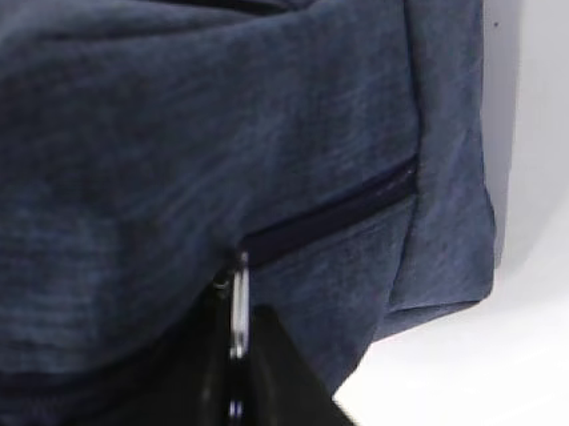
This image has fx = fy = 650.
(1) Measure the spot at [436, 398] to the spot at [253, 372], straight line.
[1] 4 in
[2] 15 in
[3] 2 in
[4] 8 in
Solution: [4] 8 in
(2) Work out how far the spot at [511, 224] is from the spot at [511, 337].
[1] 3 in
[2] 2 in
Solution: [2] 2 in
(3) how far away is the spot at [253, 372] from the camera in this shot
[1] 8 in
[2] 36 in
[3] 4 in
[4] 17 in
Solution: [3] 4 in
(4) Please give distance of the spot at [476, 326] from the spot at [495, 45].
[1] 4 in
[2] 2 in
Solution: [1] 4 in
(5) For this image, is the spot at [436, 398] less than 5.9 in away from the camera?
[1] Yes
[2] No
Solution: [2] No
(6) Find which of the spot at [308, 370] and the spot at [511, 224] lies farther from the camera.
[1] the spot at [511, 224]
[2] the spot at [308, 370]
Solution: [1] the spot at [511, 224]
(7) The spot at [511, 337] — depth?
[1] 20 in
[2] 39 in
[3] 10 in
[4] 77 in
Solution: [3] 10 in
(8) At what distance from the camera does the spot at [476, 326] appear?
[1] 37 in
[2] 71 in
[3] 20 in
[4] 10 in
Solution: [4] 10 in
